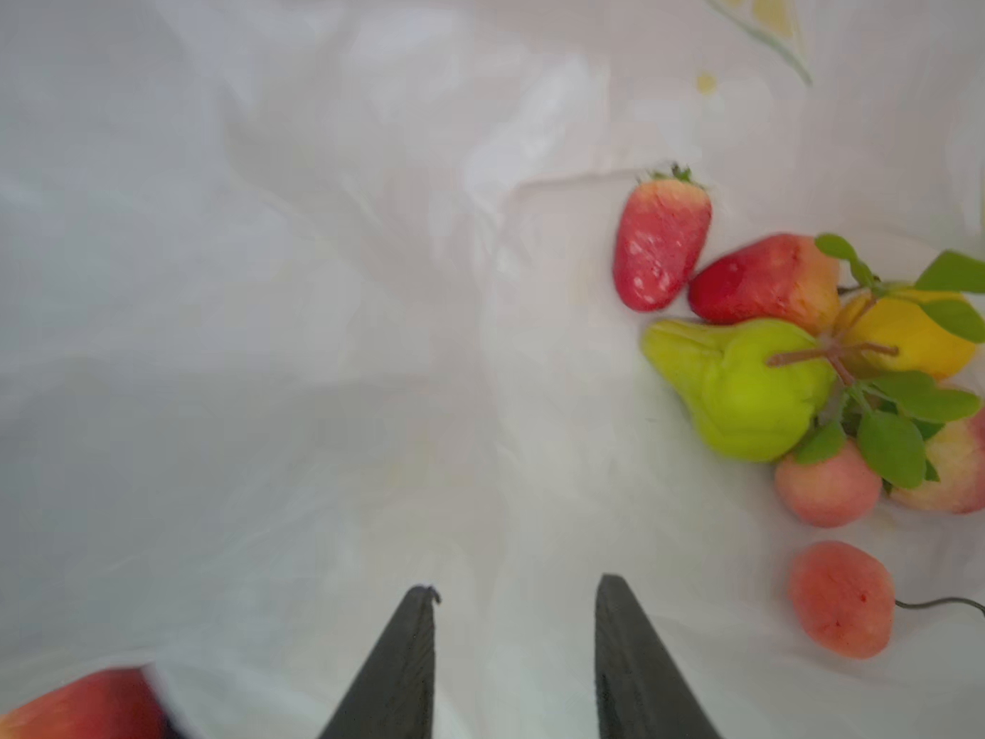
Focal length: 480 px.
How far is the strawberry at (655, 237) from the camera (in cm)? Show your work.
Actual size ≈ 4.8 cm
Edge pixels: (619, 225), (700, 252)
Size in the image = √((700 - 619)² + (252 - 225)²) = 85 px
Depth = focal length · actual size / size in the image = 480 · 4.8 / 85 = 27.1 cm
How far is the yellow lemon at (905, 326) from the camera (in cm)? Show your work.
Actual size ≈ 3.2 cm
Edge pixels: (900, 370), (909, 300)
Size in the image = √((909 - 900)² + (370 - 300)²) = 71 px
Depth = focal length · actual size / size in the image = 480 · 3.2 / 71 = 21.6 cm
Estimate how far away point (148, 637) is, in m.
0.219
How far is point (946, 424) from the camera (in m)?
0.212
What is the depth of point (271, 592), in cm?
23.0
